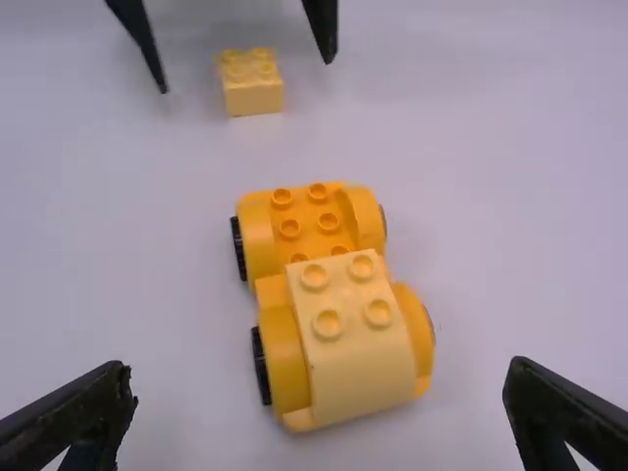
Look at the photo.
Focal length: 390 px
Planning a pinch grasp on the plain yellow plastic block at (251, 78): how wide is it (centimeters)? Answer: Around 3.3 centimeters, I'd say.
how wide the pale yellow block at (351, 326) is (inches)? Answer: Approximately 1.2 inches.
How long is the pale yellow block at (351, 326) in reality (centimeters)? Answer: It comes to about 5.0 centimeters.
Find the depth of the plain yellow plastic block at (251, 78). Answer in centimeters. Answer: Approximately 21.1 centimeters.
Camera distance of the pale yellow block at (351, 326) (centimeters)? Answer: Its depth is about 11.5 centimeters.
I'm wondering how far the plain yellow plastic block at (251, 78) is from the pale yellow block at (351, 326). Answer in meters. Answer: 0.156 meters or so.
